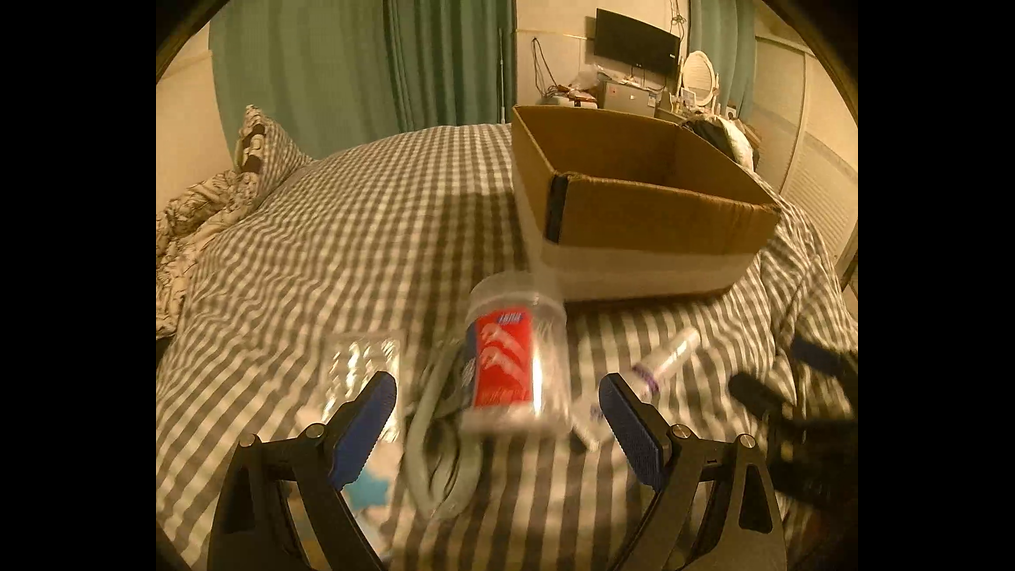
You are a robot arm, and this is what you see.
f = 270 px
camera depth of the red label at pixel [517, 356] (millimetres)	123
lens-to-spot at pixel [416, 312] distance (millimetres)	205
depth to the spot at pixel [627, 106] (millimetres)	1247
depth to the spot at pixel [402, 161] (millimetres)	376
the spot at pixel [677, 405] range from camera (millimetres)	139
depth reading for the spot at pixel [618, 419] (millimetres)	86
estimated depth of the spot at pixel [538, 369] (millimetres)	123
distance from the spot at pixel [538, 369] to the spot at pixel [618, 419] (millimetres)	46
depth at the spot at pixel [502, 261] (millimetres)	233
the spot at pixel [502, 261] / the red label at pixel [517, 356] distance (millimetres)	125
